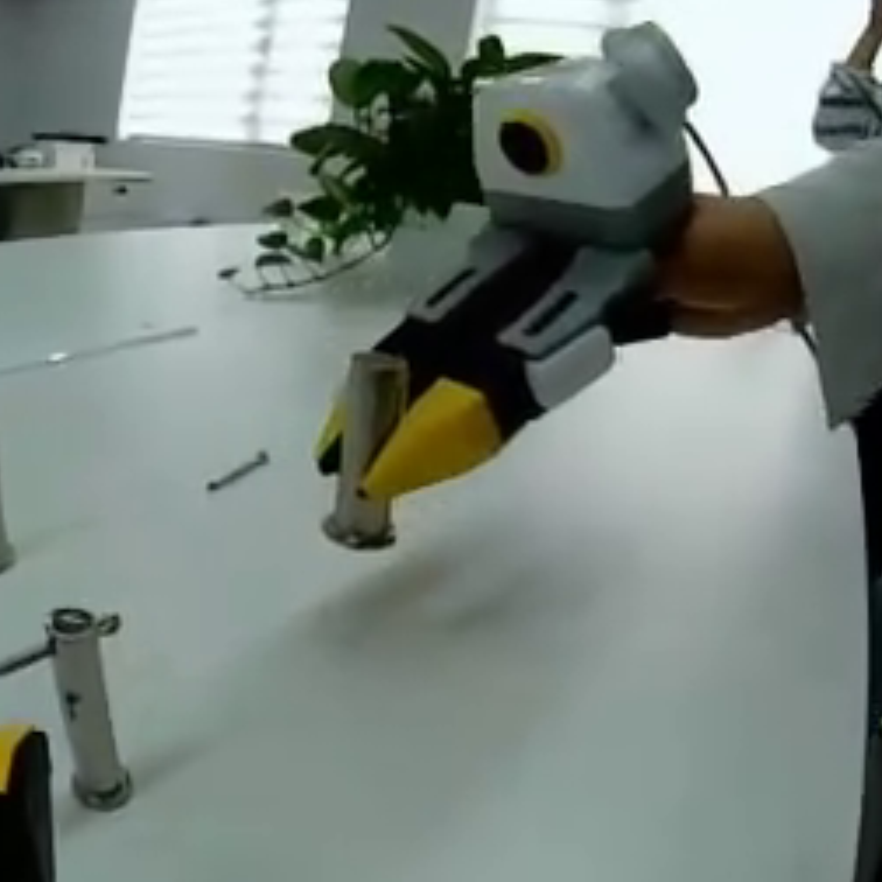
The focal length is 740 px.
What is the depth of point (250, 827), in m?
0.179
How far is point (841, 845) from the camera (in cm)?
18.7
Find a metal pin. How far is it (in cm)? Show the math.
Position in the image: (362, 523)
Edges: (357, 548), (375, 353)
Span in pixels = √((375 − 357)² + (548 − 353)²) = 196 px
Real span ≈ 6.8 cm
Distance from the camera = focal length × real span ÷ span in pixels = 740 × 6.8 ÷ 196 = 25.7 cm
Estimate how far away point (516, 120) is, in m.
0.252
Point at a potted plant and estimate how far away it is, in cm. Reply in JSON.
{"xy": [390, 166], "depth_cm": 87.7}
